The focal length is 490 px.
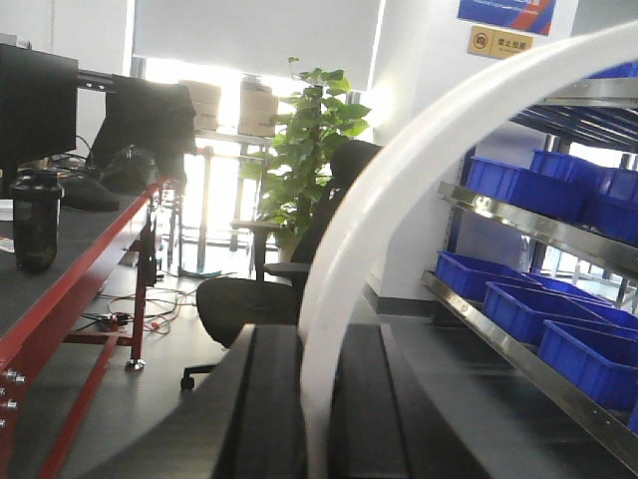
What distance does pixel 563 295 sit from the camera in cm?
233.7

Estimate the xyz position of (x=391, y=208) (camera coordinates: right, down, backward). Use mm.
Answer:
(15, -2, -87)

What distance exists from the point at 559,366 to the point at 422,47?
167.5 centimetres

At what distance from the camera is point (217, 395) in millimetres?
85

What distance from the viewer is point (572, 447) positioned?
1.940 metres

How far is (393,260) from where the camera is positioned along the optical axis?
9.269ft

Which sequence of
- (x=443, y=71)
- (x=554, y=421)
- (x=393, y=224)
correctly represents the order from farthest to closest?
(x=443, y=71) > (x=554, y=421) > (x=393, y=224)

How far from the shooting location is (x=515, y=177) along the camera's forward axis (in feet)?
6.880

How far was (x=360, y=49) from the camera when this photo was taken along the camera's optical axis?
3377 mm

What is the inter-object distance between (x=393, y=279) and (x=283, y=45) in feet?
5.582

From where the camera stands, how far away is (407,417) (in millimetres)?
81

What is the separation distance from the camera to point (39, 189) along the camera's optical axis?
945 millimetres

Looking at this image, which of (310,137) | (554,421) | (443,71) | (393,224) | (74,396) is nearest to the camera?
(393,224)

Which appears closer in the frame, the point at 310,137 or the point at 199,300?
the point at 199,300

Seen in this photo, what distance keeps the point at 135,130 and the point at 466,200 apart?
5.169 ft

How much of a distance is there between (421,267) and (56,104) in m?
2.048

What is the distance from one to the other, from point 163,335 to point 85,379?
0.455 m

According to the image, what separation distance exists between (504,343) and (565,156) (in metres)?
0.976

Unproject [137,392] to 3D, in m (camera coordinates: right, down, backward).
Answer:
(-0.640, 0.660, -1.888)

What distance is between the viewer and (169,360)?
6.990 ft

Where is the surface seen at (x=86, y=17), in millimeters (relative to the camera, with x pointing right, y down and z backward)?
(-1338, -1213, -3047)

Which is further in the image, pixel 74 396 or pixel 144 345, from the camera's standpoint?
pixel 144 345

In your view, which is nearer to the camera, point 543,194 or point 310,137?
point 543,194
